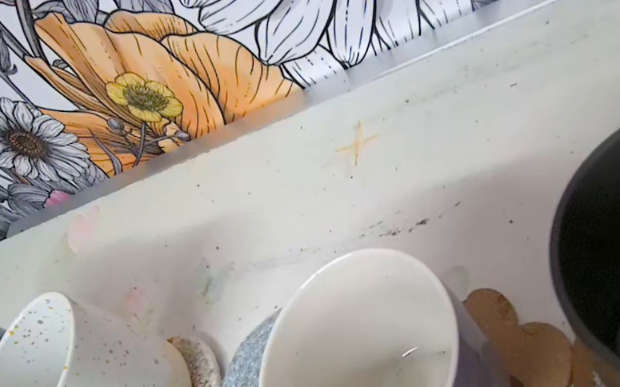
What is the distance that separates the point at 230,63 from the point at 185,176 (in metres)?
0.10

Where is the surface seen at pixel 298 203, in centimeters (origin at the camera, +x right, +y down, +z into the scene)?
(-0.7, 1.1, 39.9)

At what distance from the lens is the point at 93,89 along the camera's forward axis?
536mm

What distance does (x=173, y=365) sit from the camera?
34.4 centimetres

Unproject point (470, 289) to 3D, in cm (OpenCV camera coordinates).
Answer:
(8.7, 5.0, 27.9)

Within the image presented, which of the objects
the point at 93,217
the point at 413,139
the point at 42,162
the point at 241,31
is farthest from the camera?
the point at 42,162

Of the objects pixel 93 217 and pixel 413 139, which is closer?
pixel 413 139

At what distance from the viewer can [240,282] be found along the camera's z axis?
1.294ft

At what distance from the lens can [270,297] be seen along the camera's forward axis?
14.52 inches

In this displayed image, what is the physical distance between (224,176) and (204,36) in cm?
10.2

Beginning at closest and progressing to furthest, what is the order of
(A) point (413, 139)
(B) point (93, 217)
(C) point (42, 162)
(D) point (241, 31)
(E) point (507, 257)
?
1. (E) point (507, 257)
2. (A) point (413, 139)
3. (D) point (241, 31)
4. (B) point (93, 217)
5. (C) point (42, 162)

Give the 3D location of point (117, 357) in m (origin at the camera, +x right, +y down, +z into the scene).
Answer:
(-0.110, 0.090, 0.309)

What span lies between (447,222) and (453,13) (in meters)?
0.18

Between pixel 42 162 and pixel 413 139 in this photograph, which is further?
pixel 42 162

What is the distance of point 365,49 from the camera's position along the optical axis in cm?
45.6

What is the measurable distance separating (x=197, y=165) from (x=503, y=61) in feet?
0.91

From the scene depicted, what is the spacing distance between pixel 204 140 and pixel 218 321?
203 millimetres

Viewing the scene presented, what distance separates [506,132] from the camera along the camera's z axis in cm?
31.8

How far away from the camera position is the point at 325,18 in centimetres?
43.9

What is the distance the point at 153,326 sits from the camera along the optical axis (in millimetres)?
431

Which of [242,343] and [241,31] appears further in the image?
[241,31]

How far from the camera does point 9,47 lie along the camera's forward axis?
1.676ft

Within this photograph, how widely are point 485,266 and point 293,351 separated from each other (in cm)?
11.9
